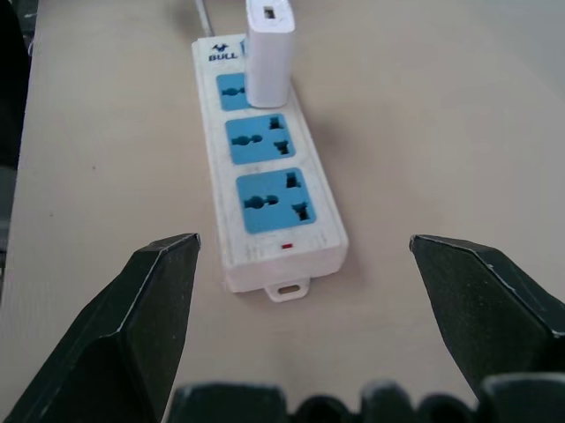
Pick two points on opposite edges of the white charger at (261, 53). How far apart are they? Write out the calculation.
Actual span ≈ 2.4 cm
Edge pixels: (245, 53), (290, 54)
Span in the image = √((290 − 245)² + (54 − 53)²) = 45 px
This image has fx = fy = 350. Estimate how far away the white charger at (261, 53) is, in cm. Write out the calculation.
Depth = focal length × actual span ÷ span in the image = 350 × 2.4 ÷ 45 = 18.7 cm
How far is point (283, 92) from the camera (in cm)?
20.2
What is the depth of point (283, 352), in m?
0.17
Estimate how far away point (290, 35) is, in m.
0.18
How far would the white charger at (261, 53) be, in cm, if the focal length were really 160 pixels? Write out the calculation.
Depth = focal length × actual span ÷ span in the image = 160 × 2.4 ÷ 45 = 8.5 cm
